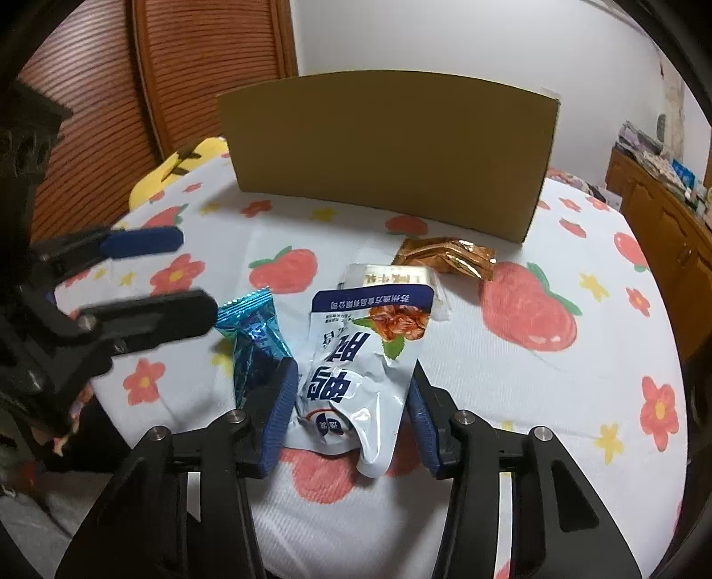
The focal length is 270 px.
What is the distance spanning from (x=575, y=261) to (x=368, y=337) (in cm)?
19.9

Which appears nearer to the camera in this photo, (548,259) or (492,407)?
(492,407)

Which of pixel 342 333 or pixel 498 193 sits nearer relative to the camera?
pixel 342 333

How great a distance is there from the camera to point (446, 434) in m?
0.071

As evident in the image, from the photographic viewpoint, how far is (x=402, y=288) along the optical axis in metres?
0.126

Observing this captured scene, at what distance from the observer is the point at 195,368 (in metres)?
0.133

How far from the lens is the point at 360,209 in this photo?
0.235m

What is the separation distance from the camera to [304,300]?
6.44 inches

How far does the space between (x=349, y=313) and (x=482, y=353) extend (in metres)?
0.073

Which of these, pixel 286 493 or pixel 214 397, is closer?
pixel 286 493

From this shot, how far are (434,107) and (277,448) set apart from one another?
205mm

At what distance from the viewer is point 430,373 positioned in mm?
125

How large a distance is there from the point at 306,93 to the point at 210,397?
222 millimetres

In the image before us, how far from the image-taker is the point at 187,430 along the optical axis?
0.353 feet

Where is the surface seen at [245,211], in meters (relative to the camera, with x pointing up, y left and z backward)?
(0.085, 0.105, -0.255)

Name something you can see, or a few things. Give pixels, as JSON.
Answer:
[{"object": "wooden slatted door", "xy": [134, 89]}]

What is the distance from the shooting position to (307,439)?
10.2cm

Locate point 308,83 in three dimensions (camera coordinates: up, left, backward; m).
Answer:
(0.164, 0.032, -0.165)
